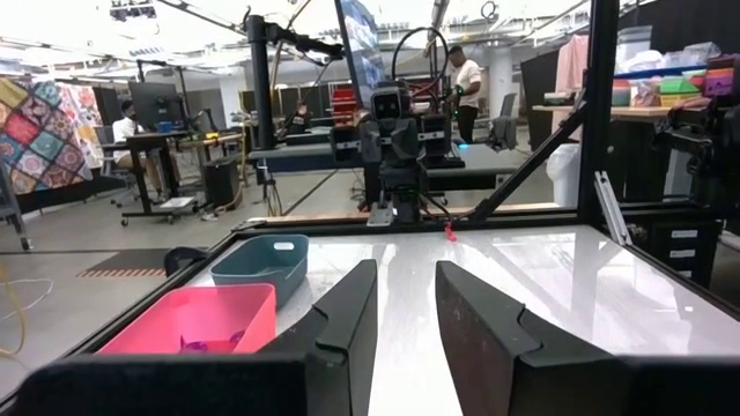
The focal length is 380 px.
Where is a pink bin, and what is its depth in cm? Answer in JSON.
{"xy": [199, 316], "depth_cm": 43.2}
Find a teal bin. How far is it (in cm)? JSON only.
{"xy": [268, 260], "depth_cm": 61.8}
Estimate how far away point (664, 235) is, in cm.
71.2
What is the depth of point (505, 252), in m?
0.629
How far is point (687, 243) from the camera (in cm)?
71.1
